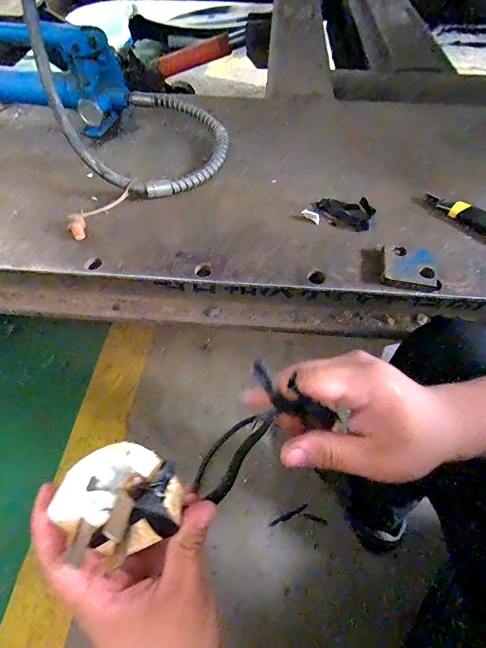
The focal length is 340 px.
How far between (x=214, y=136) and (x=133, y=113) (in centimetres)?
18.7

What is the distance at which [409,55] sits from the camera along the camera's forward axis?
28.7 cm

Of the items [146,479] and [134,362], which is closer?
[146,479]

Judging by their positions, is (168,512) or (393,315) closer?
(168,512)

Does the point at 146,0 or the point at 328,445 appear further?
the point at 146,0

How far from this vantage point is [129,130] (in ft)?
2.076

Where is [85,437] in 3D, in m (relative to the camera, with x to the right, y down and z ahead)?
(-0.371, 0.267, 0.807)

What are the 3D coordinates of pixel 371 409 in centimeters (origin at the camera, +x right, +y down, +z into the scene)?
(8.1, 5.4, 21.6)

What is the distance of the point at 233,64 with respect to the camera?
1.879 meters

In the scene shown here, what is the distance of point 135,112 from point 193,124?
0.412 feet

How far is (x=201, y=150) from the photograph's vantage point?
563 millimetres

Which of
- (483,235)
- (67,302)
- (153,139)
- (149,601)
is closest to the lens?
(149,601)

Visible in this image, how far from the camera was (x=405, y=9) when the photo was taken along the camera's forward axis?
0.779ft

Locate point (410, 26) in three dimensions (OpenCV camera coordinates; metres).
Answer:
(0.123, -0.218, 0.252)

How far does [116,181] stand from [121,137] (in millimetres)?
186

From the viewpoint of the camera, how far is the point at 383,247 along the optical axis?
46.4cm

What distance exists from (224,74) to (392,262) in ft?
6.728

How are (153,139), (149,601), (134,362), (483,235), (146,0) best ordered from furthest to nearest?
1. (146,0)
2. (134,362)
3. (153,139)
4. (483,235)
5. (149,601)

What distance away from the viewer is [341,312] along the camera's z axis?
53.3 cm

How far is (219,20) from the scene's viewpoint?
1.851 metres

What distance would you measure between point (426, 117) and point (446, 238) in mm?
167

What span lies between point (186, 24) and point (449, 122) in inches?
86.48

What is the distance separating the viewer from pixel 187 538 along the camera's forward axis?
22.7 centimetres
